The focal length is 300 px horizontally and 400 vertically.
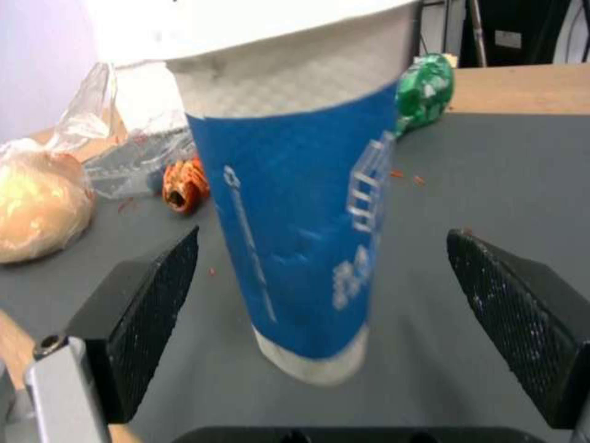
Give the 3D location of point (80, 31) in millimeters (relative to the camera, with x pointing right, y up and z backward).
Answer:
(-738, 490, -1010)

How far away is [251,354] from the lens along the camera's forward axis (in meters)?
0.155

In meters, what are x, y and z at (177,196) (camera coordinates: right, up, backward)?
(-0.108, 0.018, -0.272)

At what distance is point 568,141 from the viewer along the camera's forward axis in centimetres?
27.6

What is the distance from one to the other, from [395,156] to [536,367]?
0.809ft

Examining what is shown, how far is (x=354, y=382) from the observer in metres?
0.135

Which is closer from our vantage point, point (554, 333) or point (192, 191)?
point (554, 333)

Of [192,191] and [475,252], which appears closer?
[475,252]

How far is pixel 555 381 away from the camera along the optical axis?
2.83 inches

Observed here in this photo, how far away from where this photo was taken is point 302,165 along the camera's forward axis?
0.288 feet

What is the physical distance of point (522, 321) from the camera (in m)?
0.082

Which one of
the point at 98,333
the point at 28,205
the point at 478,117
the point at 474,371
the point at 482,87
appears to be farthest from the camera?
the point at 482,87

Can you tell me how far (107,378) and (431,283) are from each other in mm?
161

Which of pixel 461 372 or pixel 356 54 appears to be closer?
pixel 356 54

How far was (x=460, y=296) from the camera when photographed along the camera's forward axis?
162 millimetres

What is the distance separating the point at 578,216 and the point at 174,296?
249 mm

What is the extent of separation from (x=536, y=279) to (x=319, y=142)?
0.068 m

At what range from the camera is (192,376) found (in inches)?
5.91

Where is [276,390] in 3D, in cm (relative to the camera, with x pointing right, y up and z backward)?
(-0.9, -5.9, -13.8)

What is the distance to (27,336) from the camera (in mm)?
189

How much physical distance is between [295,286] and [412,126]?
11.52 inches

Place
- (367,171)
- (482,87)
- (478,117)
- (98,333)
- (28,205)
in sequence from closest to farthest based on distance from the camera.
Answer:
(98,333) < (367,171) < (28,205) < (478,117) < (482,87)
